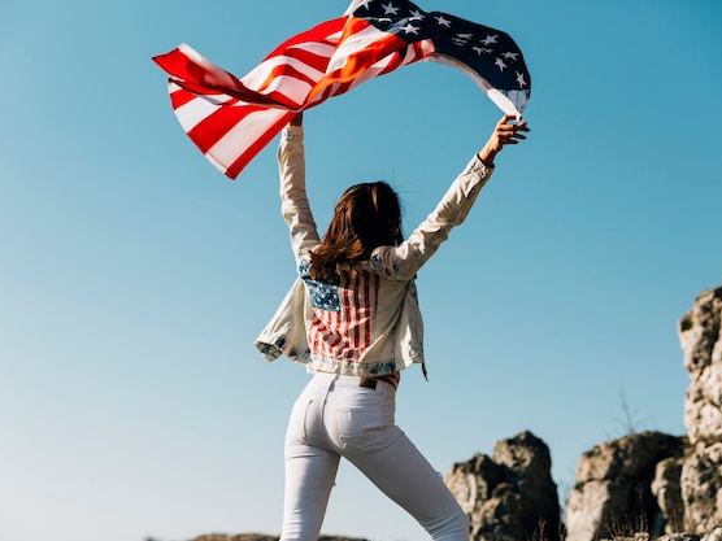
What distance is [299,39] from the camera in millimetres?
6823

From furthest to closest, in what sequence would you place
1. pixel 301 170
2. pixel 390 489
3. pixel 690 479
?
pixel 690 479
pixel 301 170
pixel 390 489

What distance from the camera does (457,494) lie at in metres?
19.2

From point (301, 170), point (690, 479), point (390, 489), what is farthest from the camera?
point (690, 479)

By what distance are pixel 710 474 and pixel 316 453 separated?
15296mm

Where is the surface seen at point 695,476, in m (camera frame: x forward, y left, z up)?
(18.11, -6.02, -3.72)

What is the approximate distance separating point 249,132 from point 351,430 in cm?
244

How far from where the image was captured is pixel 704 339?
18.8 meters

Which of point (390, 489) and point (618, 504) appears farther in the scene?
point (618, 504)

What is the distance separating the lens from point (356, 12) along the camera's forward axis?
6.41m

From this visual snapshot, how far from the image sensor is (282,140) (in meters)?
5.32

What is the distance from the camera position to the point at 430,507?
14.2 feet

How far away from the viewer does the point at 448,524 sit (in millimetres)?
4325

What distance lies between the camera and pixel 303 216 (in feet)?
16.5

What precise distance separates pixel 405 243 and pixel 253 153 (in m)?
1.88

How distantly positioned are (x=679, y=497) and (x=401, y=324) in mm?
15456

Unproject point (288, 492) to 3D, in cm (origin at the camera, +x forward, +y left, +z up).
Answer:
(445, 32, -98)

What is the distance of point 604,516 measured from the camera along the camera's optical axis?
61.7 feet

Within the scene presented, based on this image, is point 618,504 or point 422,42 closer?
point 422,42

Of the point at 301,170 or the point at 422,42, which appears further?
the point at 422,42

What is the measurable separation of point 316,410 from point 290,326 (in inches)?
27.3

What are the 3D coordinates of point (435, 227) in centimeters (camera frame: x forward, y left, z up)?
(450, -33, 19)

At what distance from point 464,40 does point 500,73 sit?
0.35 meters
